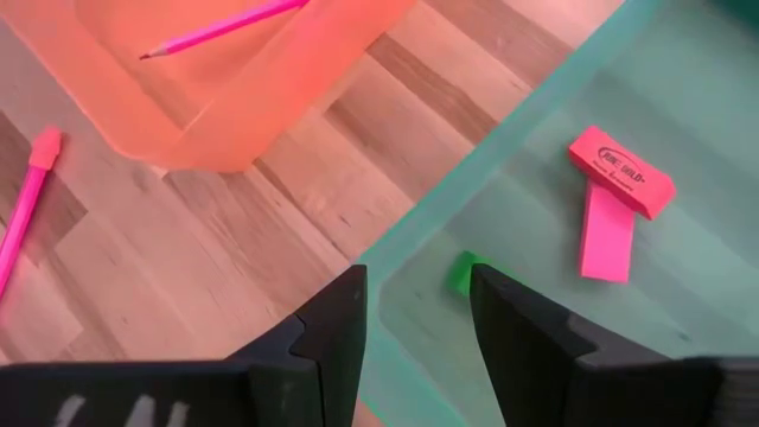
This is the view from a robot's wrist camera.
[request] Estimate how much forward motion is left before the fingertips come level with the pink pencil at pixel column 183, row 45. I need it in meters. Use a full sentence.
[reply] The approach depth from the fingertips to the pink pencil at pixel column 183, row 45 is about 0.152 meters.
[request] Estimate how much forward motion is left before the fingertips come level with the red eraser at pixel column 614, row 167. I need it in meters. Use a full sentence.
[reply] The approach depth from the fingertips to the red eraser at pixel column 614, row 167 is about 0.082 meters.
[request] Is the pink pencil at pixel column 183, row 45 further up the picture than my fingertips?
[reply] Yes.
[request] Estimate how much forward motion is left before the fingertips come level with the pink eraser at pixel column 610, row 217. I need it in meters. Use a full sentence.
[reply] The approach depth from the fingertips to the pink eraser at pixel column 610, row 217 is about 0.075 meters.
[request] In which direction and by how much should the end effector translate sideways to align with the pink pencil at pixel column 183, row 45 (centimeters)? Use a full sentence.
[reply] To line the gripper up with the pink pencil at pixel column 183, row 45, it needs to move 13.3 centimeters left.
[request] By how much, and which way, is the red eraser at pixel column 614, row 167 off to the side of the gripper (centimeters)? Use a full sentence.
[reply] Taken left-right from the claw, the red eraser at pixel column 614, row 167 is located 9.7 centimeters right.
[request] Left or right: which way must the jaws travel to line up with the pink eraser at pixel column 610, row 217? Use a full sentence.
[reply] Compared with the jaws, the pink eraser at pixel column 610, row 217 is off to the right.
